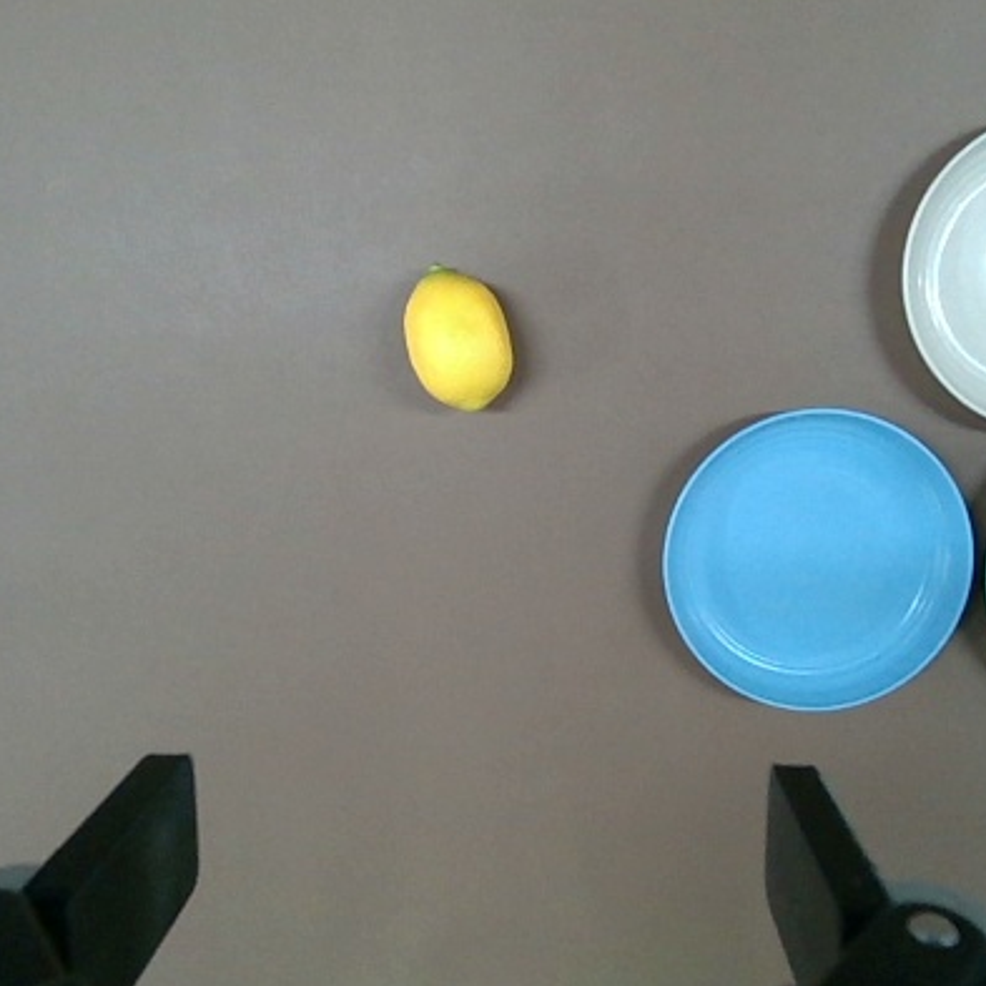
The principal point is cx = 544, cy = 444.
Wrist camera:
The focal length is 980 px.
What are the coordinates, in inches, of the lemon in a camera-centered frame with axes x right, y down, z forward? (-2.1, -2.6, 22.6)
